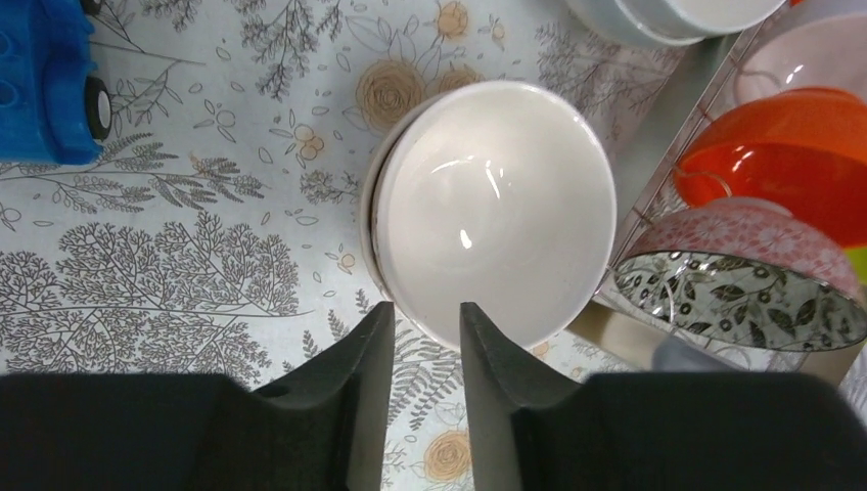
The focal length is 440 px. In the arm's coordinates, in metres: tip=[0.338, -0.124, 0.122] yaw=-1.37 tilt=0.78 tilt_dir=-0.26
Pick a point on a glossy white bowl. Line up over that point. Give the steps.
Glossy white bowl: pixel (808, 53)
Spot straight below the gripper: (401, 285)
Gap right in the image ≈ 0.243 m
Gap up in the image ≈ 0.109 m
Image right, in the arm's axes = (cos(yaw), sin(yaw)) = (cos(-1.37), sin(-1.37)) = (0.199, -0.980)
Image up, in the arm's axes = (-sin(yaw), cos(yaw)) = (0.980, 0.199)
Move = gap right × image right + gap up × image up = 0.243 × (0.199, -0.980) + 0.109 × (0.980, 0.199) = (0.155, -0.216) m
New position = tip + move = (0.338, -0.124) + (0.155, -0.216) = (0.493, -0.340) m
Length of the move = √(0.155² + (-0.216)²) = 0.266 m
Lined up to begin with (within 0.02 m)? 0.266 ≥ 0.02, so no
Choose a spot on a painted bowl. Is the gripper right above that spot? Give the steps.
Painted bowl: pixel (757, 275)
Spot straight below the gripper: (401, 285)
Gap right in the image ≈ 0.234 m
Gap up in the image ≈ -0.020 m (measured in the arm's xy plane; from this camera angle, the point appears above the landing spot)
Image right, in the arm's axes = (cos(yaw), sin(yaw)) = (cos(-1.37), sin(-1.37)) = (0.199, -0.980)
Image up, in the arm's axes = (-sin(yaw), cos(yaw)) = (0.980, 0.199)
Move = gap right × image right + gap up × image up = 0.234 × (0.199, -0.980) + (-0.020) × (0.980, 0.199) = (0.027, -0.233) m
New position = tip + move = (0.338, -0.124) + (0.027, -0.233) = (0.365, -0.357) m
Length of the move = √(0.027² + (-0.233)²) = 0.235 m
Lined up (within 0.02 m)? 0.235 ≥ 0.02, so no
